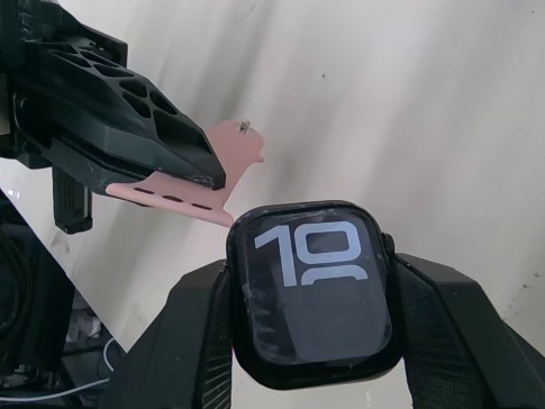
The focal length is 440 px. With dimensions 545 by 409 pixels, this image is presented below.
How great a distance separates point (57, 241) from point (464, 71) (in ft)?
1.14

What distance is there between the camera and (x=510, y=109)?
151mm

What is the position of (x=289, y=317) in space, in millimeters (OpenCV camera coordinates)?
(3, 23, 89)

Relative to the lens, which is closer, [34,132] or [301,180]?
[34,132]

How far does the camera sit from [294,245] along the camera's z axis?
3.80 inches

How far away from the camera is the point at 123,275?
0.978ft

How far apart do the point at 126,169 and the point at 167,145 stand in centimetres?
1.3

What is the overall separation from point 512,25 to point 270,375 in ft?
0.48

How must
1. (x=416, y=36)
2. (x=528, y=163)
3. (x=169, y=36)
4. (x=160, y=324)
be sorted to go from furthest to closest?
1. (x=169, y=36)
2. (x=416, y=36)
3. (x=528, y=163)
4. (x=160, y=324)

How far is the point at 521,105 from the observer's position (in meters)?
0.15

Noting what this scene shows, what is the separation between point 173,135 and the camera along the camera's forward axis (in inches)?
4.69

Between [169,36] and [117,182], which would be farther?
[169,36]

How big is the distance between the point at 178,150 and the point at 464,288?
0.246ft

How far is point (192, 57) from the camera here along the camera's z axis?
297 mm

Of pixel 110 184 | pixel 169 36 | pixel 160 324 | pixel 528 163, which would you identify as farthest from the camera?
pixel 169 36

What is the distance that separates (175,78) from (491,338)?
282 millimetres

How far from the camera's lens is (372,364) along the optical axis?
0.09 metres

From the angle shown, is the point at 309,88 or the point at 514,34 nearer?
the point at 514,34

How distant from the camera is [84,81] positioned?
120 millimetres

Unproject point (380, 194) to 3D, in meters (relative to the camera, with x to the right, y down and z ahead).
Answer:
(0.042, -0.003, 0.178)

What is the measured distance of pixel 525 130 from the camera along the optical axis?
14.6 cm

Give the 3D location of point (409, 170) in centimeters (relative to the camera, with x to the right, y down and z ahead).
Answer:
(5.2, -1.3, 17.2)
